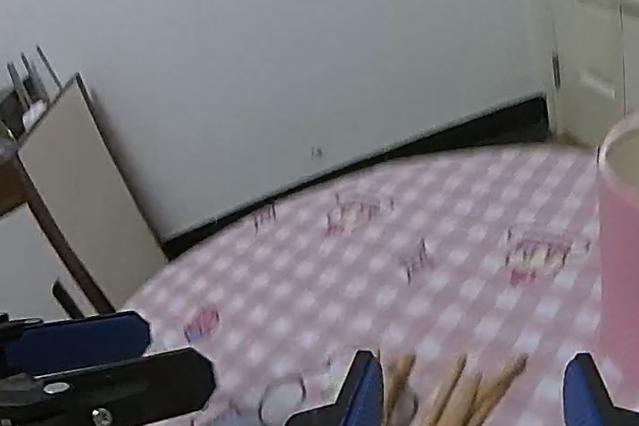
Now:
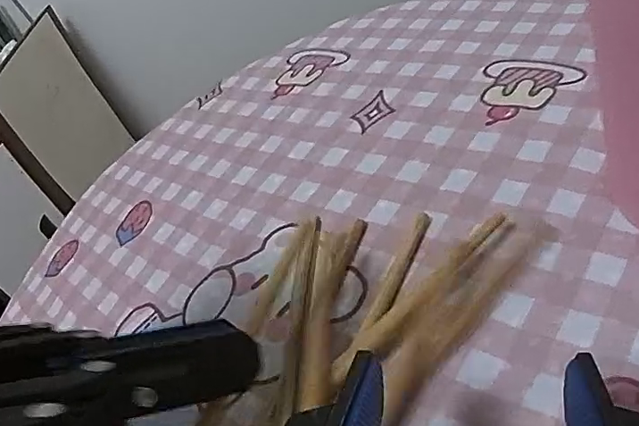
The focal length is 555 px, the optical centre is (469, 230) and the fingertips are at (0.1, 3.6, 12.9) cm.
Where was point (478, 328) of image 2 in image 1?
out of view
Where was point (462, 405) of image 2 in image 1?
out of view
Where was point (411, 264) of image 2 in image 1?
[453, 392]
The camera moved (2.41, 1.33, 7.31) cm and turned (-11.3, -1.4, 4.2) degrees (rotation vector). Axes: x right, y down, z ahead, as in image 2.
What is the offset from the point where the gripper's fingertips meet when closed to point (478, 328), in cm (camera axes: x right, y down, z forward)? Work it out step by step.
In image 1: out of view, so can't triangulate
Depth ≈ 18.1 cm
Right of the camera = (x - centre x) × depth / focal length = (478 - 469) × 18.1 / 555 = 0.3 cm
Down from the camera = (y - centre y) × depth / focal length = (328 - 230) × 18.1 / 555 = 3.2 cm
From the fingertips = (right, down, depth) - fingertips = (0.3, 3.2, 18.1) - (0.1, 3.6, 12.9) = (0.2, -0.4, 5.2) cm
Is that point where the fingertips would close? no
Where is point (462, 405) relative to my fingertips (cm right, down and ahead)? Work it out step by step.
In image 1: out of view, so can't triangulate
Depth ≈ 16.5 cm
Right of the camera ≈ -0.2 cm
Down from the camera ≈ 5.4 cm
From the fingertips = (right, down, depth) - fingertips = (-0.2, 5.4, 16.5) - (0.1, 3.6, 12.9) = (-0.3, 1.8, 3.6) cm
Is that point where the fingertips would close? no
